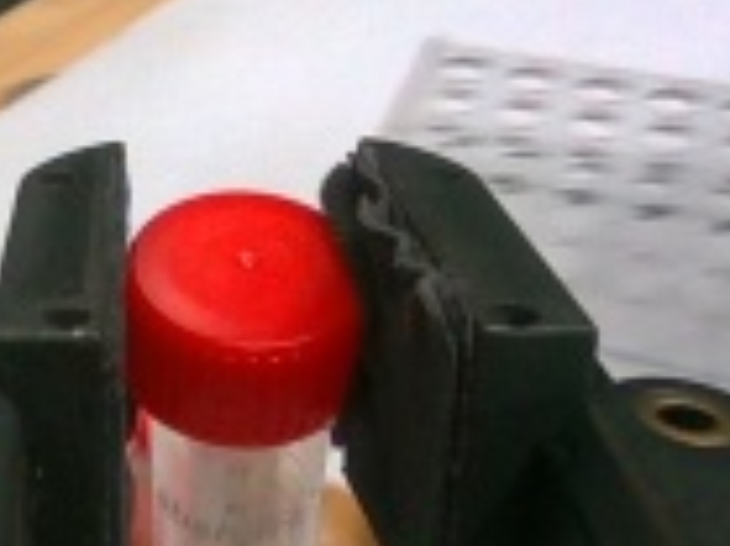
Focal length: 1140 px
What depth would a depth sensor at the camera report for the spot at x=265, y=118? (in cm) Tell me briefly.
I'd estimate 53.2 centimeters.
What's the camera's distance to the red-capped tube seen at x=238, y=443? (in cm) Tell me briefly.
That's 8.8 centimeters.
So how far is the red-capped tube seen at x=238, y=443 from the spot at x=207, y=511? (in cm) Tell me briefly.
About 1.0 centimeters apart.
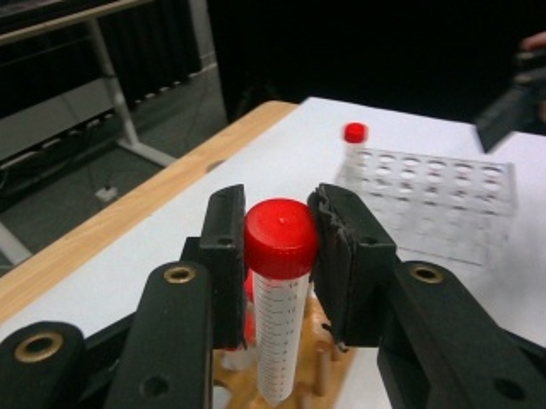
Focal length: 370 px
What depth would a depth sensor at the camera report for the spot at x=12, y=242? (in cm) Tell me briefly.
I'd estimate 134.7 centimeters.
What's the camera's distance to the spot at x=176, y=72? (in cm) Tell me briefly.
That's 250.4 centimeters.
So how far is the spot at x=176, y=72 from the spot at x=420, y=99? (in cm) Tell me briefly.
About 187.5 centimeters apart.
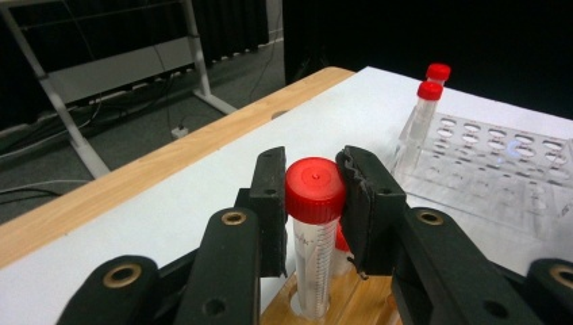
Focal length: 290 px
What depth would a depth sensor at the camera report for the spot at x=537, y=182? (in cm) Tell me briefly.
I'd estimate 26.0 centimeters.
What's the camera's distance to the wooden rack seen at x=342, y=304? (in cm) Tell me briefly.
That's 15.9 centimeters.
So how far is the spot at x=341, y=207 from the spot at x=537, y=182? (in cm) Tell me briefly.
About 26.8 centimeters apart.
